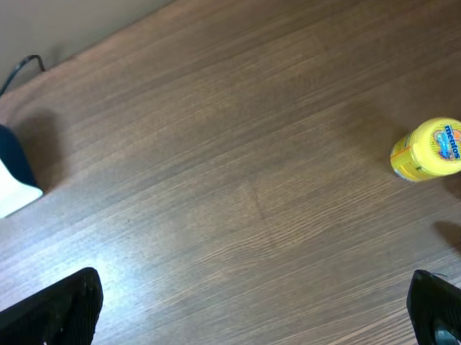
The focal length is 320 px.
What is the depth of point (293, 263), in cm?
39.4
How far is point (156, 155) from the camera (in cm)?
43.6
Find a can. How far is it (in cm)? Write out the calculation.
Pixel: (433, 153)
Edge pixels: (426, 122), (438, 176)
Apparent span = √((438 - 426)² + (176 - 122)²) = 55 px
Real span ≈ 5.5 cm
Distance from the camera = focal length × real span / apparent span = 320 × 5.5 / 55 = 32.0 cm
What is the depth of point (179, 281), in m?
0.406
